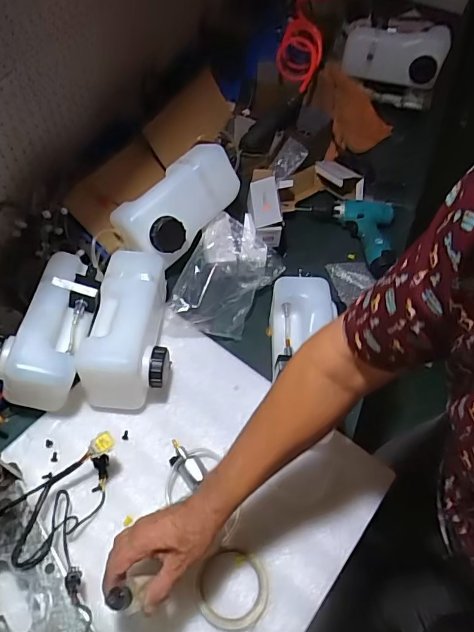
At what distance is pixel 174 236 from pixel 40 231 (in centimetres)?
28.6

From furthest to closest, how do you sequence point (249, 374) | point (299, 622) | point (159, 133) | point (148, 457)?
point (159, 133) → point (249, 374) → point (148, 457) → point (299, 622)

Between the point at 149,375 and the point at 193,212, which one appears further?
the point at 193,212

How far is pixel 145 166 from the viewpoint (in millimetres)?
955

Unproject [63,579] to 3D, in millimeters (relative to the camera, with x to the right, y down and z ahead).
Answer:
(-227, 344, 596)

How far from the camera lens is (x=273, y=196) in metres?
0.995

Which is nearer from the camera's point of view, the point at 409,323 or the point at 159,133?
the point at 409,323

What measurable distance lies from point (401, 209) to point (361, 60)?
0.486 metres

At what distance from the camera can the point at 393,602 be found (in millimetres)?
1082

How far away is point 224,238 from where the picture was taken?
3.022 ft

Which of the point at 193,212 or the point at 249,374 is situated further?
the point at 193,212

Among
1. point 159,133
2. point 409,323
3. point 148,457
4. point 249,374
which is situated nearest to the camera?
point 409,323

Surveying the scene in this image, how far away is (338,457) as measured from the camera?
0.737 m

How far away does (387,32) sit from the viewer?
1.235 m

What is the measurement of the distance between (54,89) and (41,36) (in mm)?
94

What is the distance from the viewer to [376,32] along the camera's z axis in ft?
4.002

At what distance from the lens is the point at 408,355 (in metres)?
0.395

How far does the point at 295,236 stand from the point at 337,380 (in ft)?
1.938

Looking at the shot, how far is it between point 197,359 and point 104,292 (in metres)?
0.204

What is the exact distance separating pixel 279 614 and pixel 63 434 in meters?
0.421

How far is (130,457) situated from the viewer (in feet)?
2.401

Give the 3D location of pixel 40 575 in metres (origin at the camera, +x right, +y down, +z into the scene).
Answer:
(-0.257, 0.339, 0.597)

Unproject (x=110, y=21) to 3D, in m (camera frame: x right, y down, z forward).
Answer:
(-0.296, -0.689, 1.068)
